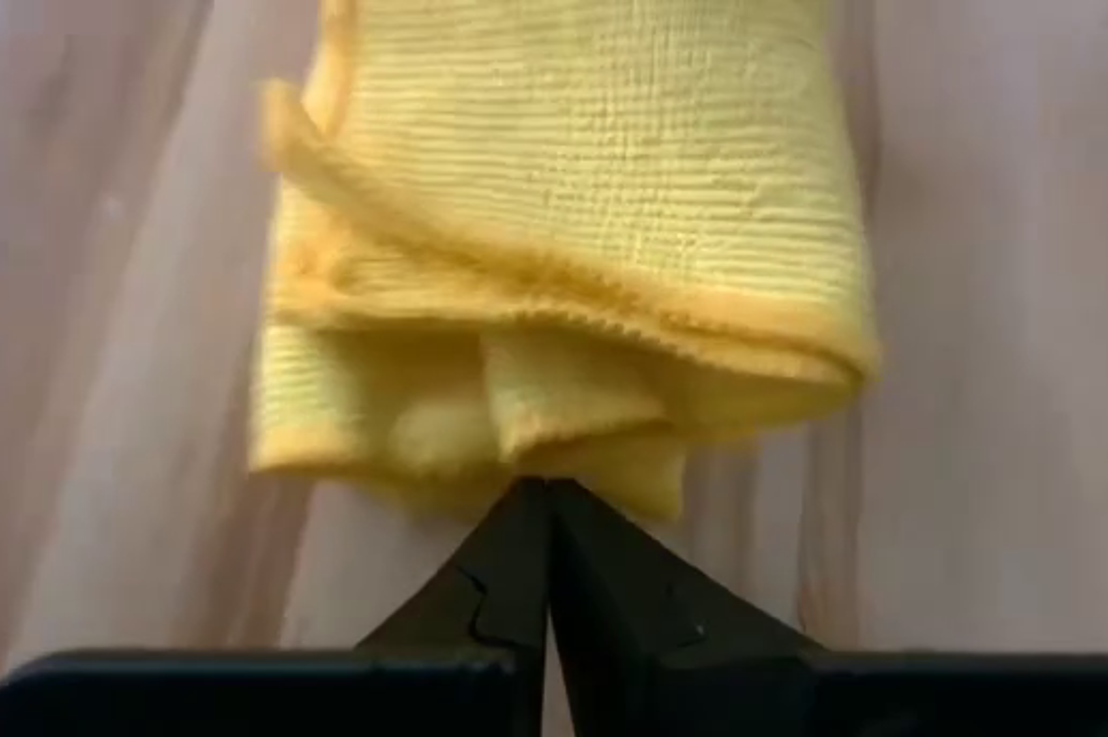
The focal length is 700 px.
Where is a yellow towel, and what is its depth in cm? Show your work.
Pixel: (543, 455)
Edges: (268, 260), (869, 260)
Apparent size = 869 - 268 = 601 px
True size ≈ 8.1 cm
Distance from the camera = focal length · true size / apparent size = 700 · 8.1 / 601 = 9.4 cm
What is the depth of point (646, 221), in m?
0.091
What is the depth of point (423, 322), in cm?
9.2
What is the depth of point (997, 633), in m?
0.124
